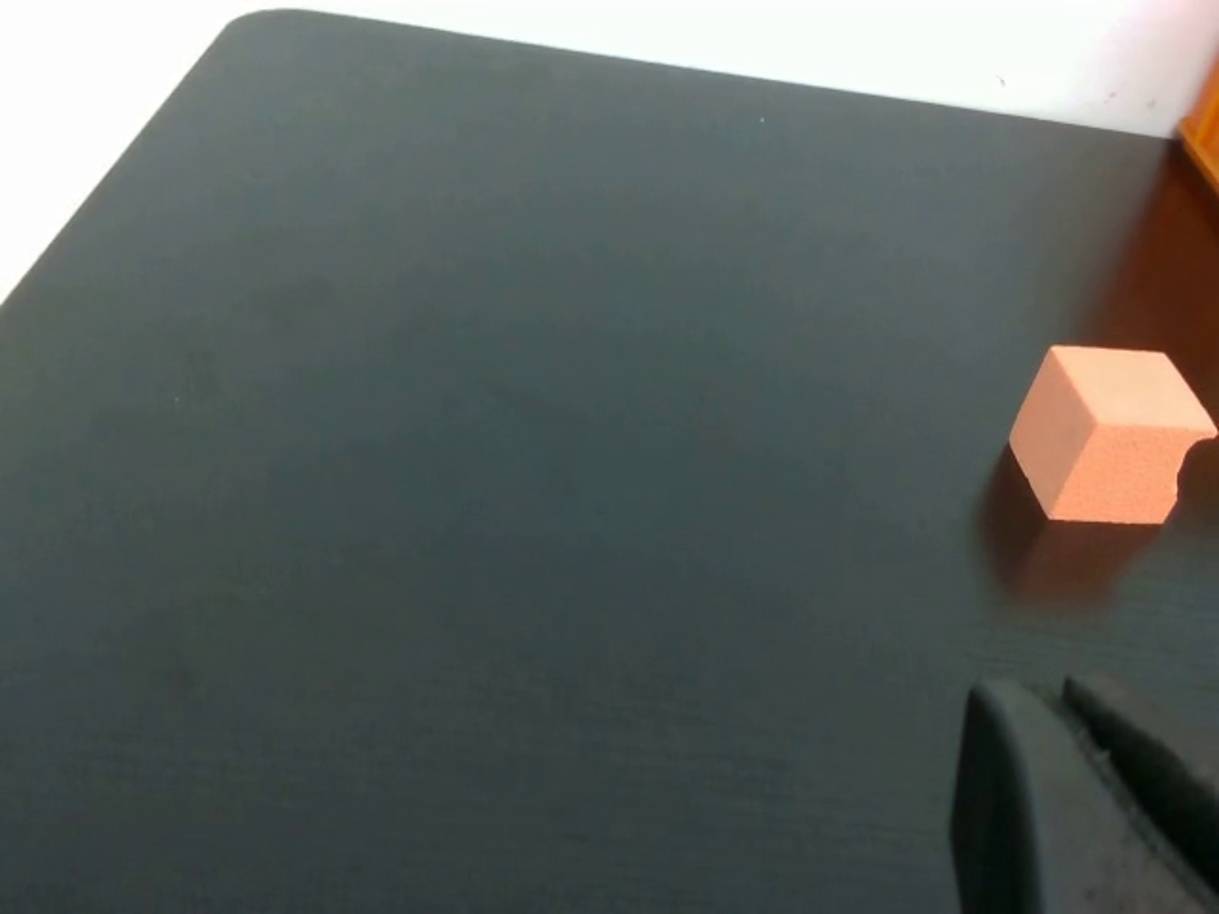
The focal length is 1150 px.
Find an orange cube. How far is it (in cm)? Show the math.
Pixel: (1105, 431)
Endpoints: (1013, 430), (1197, 442)
Size in the image = √((1197 - 1013)² + (442 - 430)²) = 184 px
Physical size ≈ 5.2 cm
Distance from the camera = focal length · physical size / size in the image = 1150 · 5.2 / 184 = 32.5 cm
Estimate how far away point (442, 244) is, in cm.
40.7
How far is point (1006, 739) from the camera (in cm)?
9.6
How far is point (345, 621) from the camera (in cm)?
27.3
